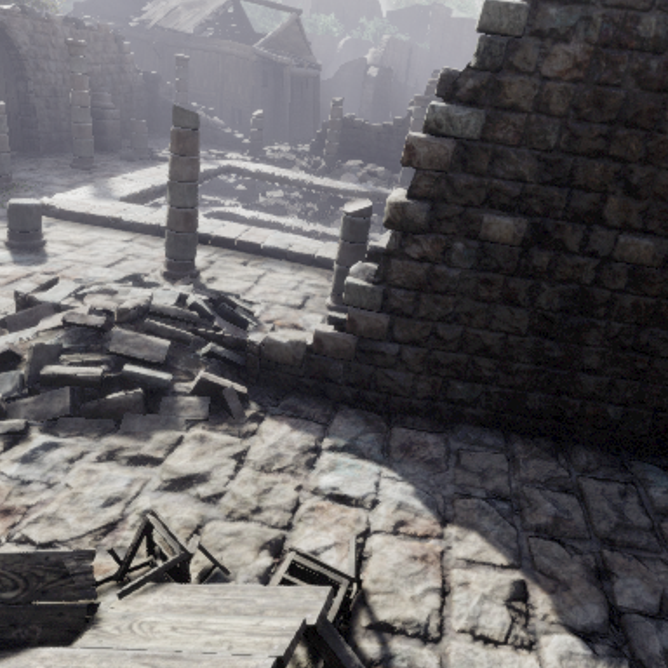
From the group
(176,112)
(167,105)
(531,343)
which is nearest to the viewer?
(531,343)

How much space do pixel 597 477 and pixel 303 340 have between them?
4427 mm

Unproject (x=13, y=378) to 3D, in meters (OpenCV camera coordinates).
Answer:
(-3.96, 0.49, 7.55)

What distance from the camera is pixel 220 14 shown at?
115 ft

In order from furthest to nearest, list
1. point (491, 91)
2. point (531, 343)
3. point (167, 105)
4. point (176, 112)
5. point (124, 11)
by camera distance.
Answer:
point (124, 11) > point (167, 105) > point (176, 112) > point (531, 343) > point (491, 91)

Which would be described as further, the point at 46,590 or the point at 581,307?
the point at 581,307

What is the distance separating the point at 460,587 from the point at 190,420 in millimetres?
3912

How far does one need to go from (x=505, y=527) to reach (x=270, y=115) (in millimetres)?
33715

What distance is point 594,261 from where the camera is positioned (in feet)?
22.5

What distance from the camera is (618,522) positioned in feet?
21.8

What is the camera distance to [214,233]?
44.3ft

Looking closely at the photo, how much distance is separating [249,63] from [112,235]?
23463mm

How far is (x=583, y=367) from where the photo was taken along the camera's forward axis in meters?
7.51

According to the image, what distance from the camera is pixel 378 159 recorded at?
25.8 m

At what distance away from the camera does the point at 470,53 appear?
195ft

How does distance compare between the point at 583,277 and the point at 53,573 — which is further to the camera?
the point at 583,277

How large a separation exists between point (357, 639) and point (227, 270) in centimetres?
864

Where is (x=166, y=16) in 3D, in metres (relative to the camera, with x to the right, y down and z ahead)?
(-10.55, -20.20, 34.50)

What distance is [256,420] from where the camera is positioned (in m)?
7.85

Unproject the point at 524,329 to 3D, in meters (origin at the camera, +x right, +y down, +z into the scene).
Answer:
(2.63, -0.08, 7.45)

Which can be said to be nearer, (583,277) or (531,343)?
(583,277)

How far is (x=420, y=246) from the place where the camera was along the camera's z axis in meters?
7.24

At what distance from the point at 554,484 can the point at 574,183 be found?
385cm
